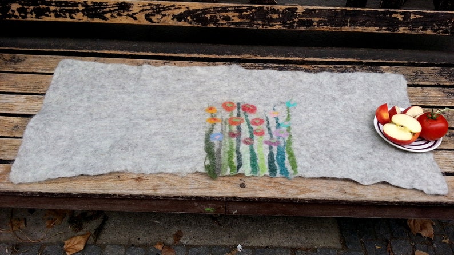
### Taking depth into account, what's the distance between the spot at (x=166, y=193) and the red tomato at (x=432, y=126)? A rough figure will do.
580 mm

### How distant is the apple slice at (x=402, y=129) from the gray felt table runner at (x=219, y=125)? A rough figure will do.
399 mm

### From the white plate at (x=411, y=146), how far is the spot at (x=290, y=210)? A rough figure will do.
298 mm

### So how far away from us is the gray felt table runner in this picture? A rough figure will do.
1208 mm

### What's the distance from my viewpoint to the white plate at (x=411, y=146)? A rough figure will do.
1148 mm

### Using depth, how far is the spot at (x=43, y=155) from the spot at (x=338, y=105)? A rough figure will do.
681 mm

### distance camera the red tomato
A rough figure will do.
1130 mm

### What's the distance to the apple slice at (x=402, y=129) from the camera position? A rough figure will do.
1138 mm

